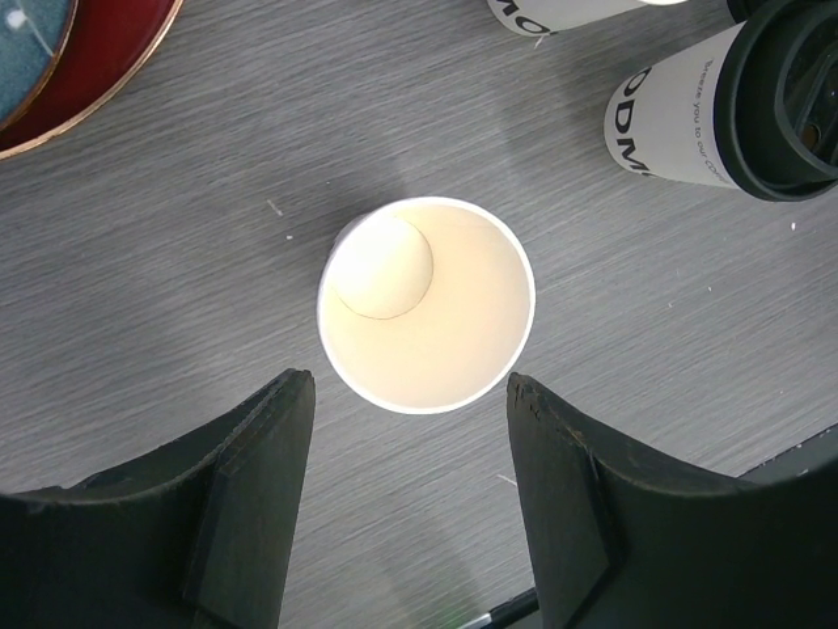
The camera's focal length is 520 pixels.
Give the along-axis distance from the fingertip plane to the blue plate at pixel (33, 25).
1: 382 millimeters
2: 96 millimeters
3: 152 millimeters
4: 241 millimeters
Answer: 3
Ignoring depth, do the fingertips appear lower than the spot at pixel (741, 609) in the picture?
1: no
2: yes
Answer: 1
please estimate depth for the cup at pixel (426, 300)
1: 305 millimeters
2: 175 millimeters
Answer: 1
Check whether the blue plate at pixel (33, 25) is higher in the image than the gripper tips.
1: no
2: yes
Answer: 2
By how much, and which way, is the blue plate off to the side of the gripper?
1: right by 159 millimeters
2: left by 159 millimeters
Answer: 2
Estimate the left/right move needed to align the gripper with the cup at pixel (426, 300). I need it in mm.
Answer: Right by 8 millimeters.
